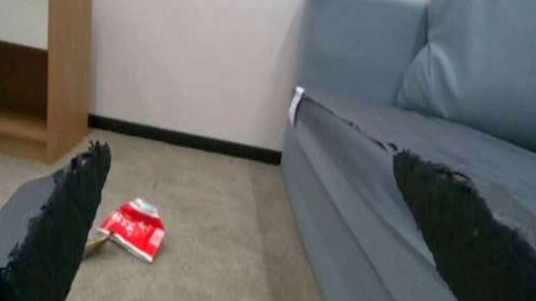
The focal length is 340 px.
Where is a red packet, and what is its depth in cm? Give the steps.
Pixel: (134, 225)
Edge pixels: (115, 211), (160, 242)
Apparent span = √((160 − 115)² + (242 − 211)²) = 55 px
Real span ≈ 13.9 cm
Distance from the camera = focal length × real span ÷ apparent span = 340 × 13.9 ÷ 55 = 85.9 cm
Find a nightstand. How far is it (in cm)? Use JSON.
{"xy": [5, 31], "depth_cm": 100.6}
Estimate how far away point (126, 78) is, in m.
1.427
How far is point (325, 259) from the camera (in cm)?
69.6
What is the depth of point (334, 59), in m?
1.228
